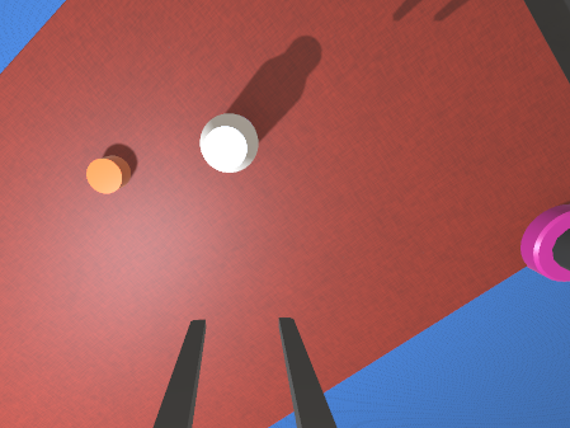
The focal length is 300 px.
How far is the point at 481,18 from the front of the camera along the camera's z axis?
0.33 meters

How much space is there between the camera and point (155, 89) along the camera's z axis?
0.30m

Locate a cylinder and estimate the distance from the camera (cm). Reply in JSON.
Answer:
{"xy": [108, 174], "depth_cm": 30.0}

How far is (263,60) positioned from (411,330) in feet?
1.26

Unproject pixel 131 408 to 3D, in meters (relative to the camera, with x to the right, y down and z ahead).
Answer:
(-0.225, 0.280, 0.427)

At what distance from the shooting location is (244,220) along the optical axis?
1.183ft

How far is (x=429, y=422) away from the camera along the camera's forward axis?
1.55 metres

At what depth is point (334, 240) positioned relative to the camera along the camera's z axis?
0.38 metres

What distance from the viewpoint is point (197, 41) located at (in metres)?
0.29

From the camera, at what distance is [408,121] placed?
34.8 centimetres

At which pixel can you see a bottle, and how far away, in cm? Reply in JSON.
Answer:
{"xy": [229, 142], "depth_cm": 20.3}

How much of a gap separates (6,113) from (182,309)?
0.30 meters

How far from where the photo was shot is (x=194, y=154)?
0.33 m

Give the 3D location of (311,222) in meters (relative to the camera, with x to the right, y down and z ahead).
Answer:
(0.028, 0.009, 0.371)
